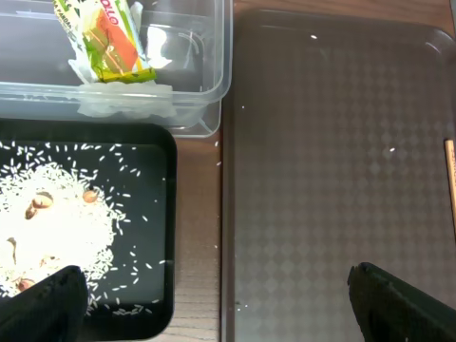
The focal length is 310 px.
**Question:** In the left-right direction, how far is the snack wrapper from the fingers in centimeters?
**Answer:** Left 9.8 cm.

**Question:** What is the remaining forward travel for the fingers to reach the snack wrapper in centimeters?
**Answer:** ~20.9 cm.

